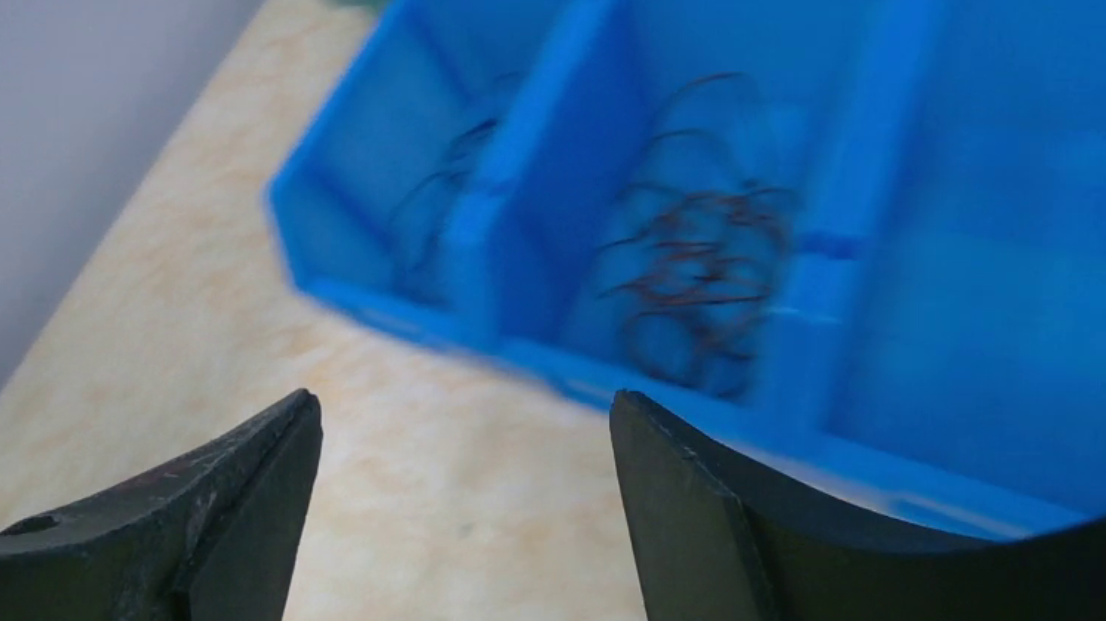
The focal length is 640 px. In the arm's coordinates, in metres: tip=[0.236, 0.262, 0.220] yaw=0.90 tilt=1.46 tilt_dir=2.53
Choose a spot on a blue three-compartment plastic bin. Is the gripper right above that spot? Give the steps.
Blue three-compartment plastic bin: pixel (783, 111)
Where the gripper would land: (645, 570)
Error right in the image: about 0.123 m
Error up in the image: about 0.252 m
Image right, in the arm's axes = (cos(yaw), sin(yaw)) = (cos(0.90), sin(0.90)) = (0.622, 0.783)
Image up, in the arm's axes = (-sin(yaw), cos(yaw)) = (-0.783, 0.622)
Move = error right * image right + error up * image up = 0.123 * (0.622, 0.783) + 0.252 * (-0.783, 0.622) = (-0.121, 0.253) m
Target = tip + move = (0.236, 0.262) + (-0.121, 0.253) = (0.115, 0.515) m
Distance to move = sqrt((-0.121)^2 + 0.253^2) = 0.280 m
Lined up (within 0.02 m)? 0.280 >= 0.02, so no
